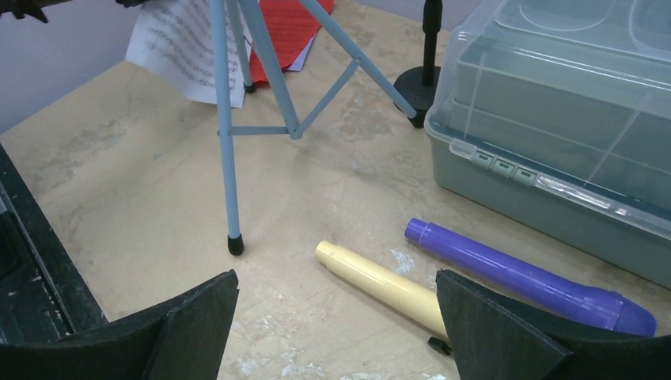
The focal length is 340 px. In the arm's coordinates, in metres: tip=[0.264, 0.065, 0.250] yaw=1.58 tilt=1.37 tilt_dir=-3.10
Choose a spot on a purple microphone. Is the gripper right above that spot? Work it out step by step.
Purple microphone: at (595, 306)
Where the gripper would land: (374, 372)
Offset right in the image ≈ 0.202 m
Offset up in the image ≈ 0.038 m
Image right, in the arm's axes = (cos(yaw), sin(yaw)) = (cos(1.58), sin(1.58)) = (-0.009, 1.000)
Image up, in the arm's axes = (-sin(yaw), cos(yaw)) = (-1.000, -0.009)
Move = offset right · image right + offset up · image up = 0.202 · (-0.009, 1.000) + 0.038 · (-1.000, -0.009) = (-0.040, 0.202) m
Target = tip + move = (0.264, 0.065) + (-0.040, 0.202) = (0.224, 0.267) m
Length of the move = √((-0.040)² + 0.202²) = 0.206 m
Lined up (within 0.02 m)? 0.206 ≥ 0.02, so no
